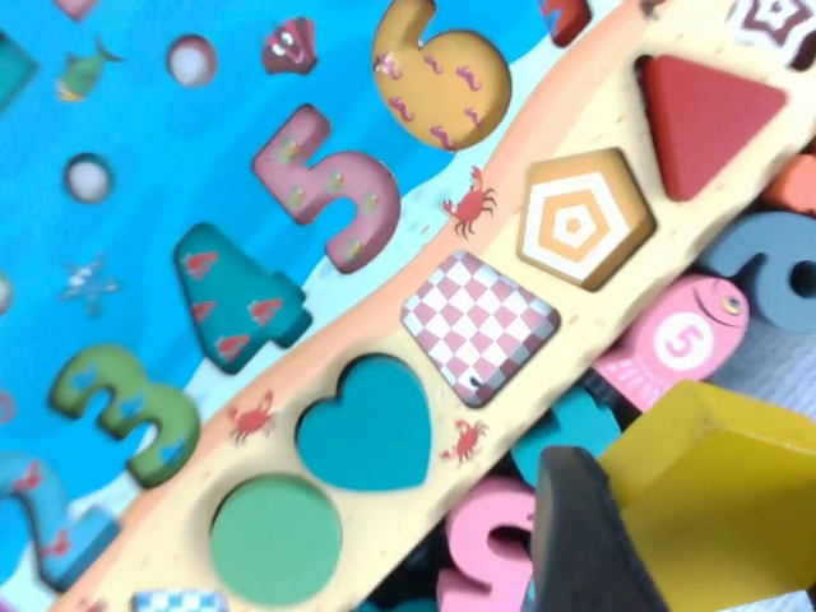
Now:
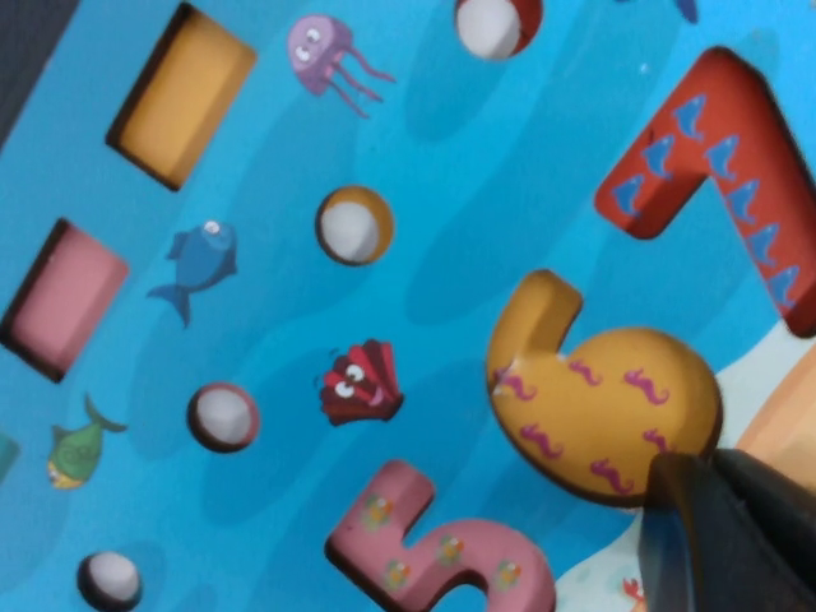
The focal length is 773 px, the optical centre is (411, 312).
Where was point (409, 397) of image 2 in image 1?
[321, 59]
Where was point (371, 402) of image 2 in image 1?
[296, 60]
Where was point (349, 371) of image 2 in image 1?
[284, 37]
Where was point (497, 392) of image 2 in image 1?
[378, 69]
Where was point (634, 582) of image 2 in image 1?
[450, 201]
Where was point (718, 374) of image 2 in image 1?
[511, 65]
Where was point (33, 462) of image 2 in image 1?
[47, 78]
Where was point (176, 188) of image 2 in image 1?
out of view
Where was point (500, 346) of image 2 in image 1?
[383, 36]
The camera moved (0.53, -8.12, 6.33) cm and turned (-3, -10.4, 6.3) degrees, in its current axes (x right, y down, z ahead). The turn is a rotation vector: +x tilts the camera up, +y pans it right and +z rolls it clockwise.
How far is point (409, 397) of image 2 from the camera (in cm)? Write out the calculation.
Same point in image 1: (321, 59)
Lens distortion: small
Without the rotation = (321, 59) rotated by (3, 10.4, -6.3) degrees = (431, 19)
Shift in y = 19 - 397 = -378 px
Pixels from centre = 19 - 312 = -293 px
Depth = (focal length * move down - pixels from centre * move ahead) / shift = (773 * (-8.12) - (-293) * 6.33) / (-378) = (-6276.76 - (-1854.69)) / (-378) = -4422.07 / (-378) = 11.7 cm
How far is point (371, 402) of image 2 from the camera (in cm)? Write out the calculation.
Same point in image 1: (296, 60)
Lens distortion: small
Without the rotation = (296, 60) rotated by (3, 10.4, -6.3) degrees = (407, 25)
Shift in y = 25 - 402 = -377 px
Pixels from centre = 25 - 312 = -287 px
Depth = (focal length * move down - pixels from centre * move ahead) / shift = (773 * (-8.12) - (-287) * 6.33) / (-377) = (-6276.76 - (-1816.71)) / (-377) = -4460.05 / (-377) = 11.8 cm
